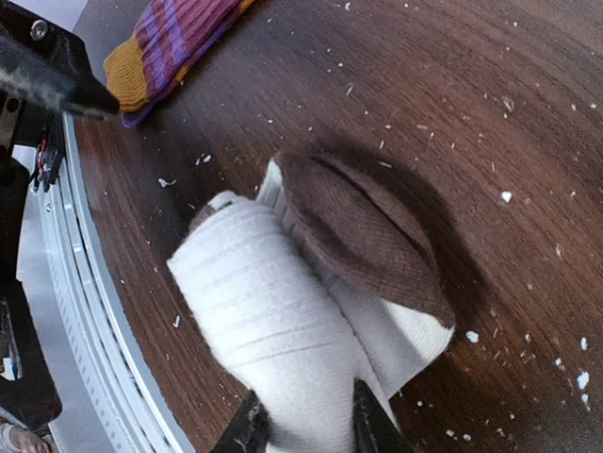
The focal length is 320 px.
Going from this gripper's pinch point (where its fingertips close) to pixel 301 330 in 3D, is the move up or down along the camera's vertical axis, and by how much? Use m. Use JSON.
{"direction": "up", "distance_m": 0.030}

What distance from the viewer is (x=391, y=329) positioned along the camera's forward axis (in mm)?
86

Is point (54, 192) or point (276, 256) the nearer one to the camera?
point (276, 256)

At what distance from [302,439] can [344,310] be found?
3.7 centimetres

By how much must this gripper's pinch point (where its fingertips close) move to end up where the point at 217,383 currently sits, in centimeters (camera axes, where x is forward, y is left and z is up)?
(4.4, 4.4, -2.1)

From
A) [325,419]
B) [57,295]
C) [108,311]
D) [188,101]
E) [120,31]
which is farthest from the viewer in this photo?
[57,295]

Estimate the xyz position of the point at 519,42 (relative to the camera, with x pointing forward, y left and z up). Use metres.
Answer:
(0.074, -0.067, 0.057)

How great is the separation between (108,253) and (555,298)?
0.246m

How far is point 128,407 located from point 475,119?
0.266 m

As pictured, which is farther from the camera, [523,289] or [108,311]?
[108,311]

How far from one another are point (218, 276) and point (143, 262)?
118 mm

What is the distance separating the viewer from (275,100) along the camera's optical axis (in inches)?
4.81

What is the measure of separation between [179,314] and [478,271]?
0.136 meters

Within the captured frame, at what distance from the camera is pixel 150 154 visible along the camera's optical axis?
0.557ft

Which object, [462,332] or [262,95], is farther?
[262,95]

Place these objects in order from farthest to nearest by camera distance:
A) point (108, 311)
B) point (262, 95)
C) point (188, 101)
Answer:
point (108, 311) → point (188, 101) → point (262, 95)

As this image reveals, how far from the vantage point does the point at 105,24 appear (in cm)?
25.4

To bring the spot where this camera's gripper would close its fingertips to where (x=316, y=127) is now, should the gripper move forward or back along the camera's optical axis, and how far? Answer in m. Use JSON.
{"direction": "forward", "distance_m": 0.020}

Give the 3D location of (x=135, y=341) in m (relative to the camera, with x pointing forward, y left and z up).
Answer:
(0.180, 0.112, -0.076)

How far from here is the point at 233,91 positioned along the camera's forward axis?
0.135m

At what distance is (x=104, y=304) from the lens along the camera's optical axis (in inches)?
8.07

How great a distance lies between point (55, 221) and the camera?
27.0cm

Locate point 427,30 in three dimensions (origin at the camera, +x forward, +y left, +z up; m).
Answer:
(0.090, -0.041, 0.066)

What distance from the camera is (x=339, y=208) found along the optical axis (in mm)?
86

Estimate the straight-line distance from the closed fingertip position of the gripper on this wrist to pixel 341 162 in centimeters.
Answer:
7.5

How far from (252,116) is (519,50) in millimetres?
104

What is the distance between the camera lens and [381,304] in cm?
8.7
